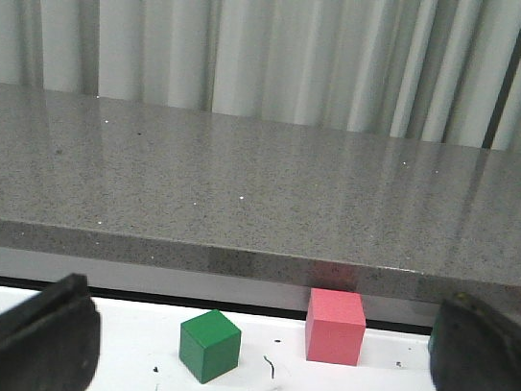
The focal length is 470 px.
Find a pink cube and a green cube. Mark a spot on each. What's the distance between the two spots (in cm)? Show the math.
Pink cube: pixel (336, 316), depth ≈ 52.9 cm
Green cube: pixel (210, 340), depth ≈ 48.7 cm
Gap in the image plane ≈ 13.6 cm
Depth gap = 52.9 - 48.7 = 4.2 cm
Distance = √(gap in the image plane² + depth gap²) = √(13.6² + 4.2²) = 14.2 cm
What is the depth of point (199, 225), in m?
0.614
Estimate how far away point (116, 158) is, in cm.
78.8
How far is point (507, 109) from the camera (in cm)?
109.7
